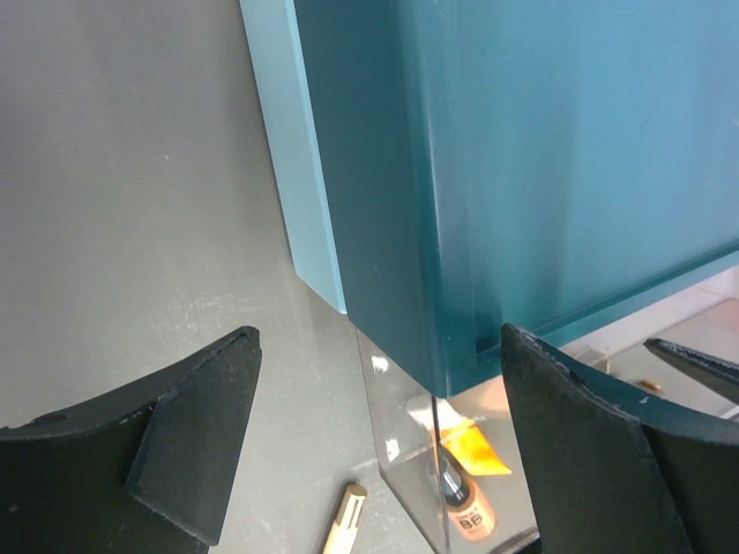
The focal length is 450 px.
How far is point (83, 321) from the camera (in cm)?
23.7
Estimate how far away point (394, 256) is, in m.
0.156
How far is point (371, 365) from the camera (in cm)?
32.8
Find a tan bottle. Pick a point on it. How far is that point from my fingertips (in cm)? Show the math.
Where the fingertips would meet: pixel (378, 336), depth ≈ 14.9 cm
Tan bottle: pixel (470, 513), depth ≈ 37.6 cm
Ahead = object depth - fingertip depth = 37.6 - 14.9 = 22.7 cm
Right of the fingertips ≈ 7.9 cm
Down from the fingertips ≈ 17.9 cm
Distance = √(ahead² + right² + down²) = √(22.7² + 7.9² + 17.9²) = 30.0 cm
